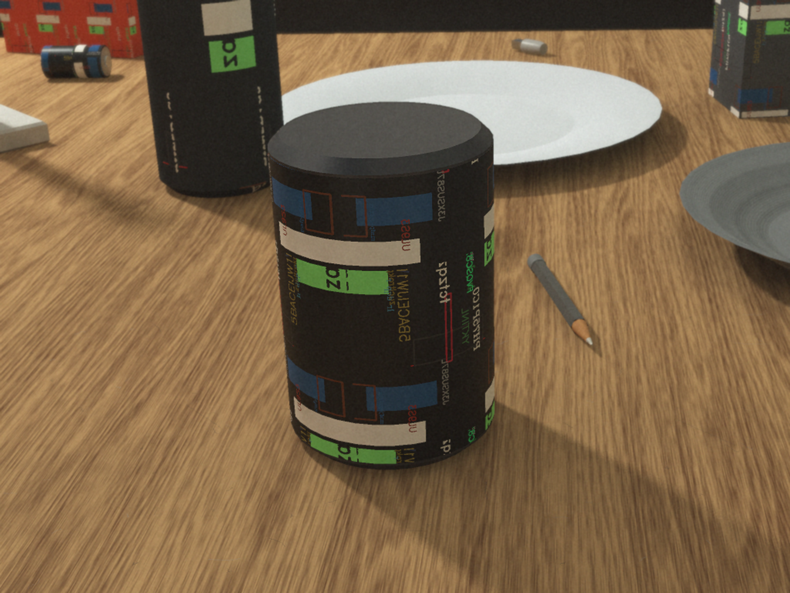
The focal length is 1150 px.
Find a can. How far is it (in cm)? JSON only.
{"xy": [386, 279], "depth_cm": 35.8}
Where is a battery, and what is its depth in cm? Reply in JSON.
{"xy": [75, 61], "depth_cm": 92.2}
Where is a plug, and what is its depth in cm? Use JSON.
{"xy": [530, 46], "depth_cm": 94.8}
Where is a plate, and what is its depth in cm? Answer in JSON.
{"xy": [503, 101], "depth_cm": 80.7}
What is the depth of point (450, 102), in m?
0.810
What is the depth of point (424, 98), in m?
0.823
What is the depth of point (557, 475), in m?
0.385
